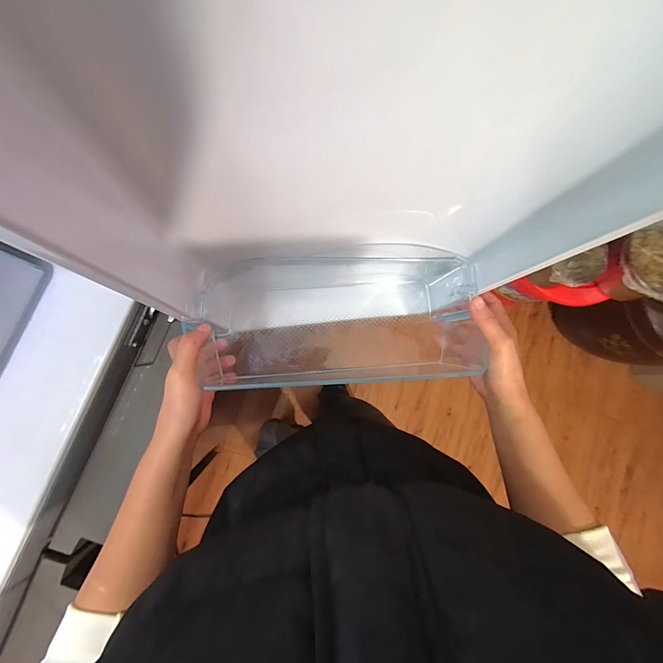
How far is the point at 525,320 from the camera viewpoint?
4.652ft

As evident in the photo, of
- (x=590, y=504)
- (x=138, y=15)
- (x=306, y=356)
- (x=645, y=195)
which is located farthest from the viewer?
(x=590, y=504)

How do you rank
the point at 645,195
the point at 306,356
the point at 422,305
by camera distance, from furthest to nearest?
the point at 422,305 → the point at 306,356 → the point at 645,195

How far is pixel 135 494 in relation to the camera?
291 mm

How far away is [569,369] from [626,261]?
0.74 meters

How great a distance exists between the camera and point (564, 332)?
1.42 meters

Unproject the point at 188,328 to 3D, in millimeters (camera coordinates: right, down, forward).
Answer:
(-137, -3, 319)

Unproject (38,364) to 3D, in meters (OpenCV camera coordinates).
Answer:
(-0.400, 0.045, 0.456)

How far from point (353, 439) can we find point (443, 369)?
15.0 cm

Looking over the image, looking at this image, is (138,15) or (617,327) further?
(617,327)

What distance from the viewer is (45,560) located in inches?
18.18

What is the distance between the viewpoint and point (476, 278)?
1.130ft

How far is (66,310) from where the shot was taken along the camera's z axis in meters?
0.46

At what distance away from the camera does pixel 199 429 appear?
0.33 m

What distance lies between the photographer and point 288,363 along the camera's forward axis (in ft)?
1.37

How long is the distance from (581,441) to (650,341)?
0.62m

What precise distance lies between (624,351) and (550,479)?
114.3 centimetres

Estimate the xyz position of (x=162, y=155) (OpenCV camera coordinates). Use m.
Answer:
(-0.099, -0.103, 0.195)

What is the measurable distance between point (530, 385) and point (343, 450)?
1.36m

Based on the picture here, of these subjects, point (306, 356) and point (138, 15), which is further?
point (306, 356)

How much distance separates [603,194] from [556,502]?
0.27 m

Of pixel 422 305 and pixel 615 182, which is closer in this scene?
pixel 615 182

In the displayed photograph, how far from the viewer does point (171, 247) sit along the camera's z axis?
0.26 meters
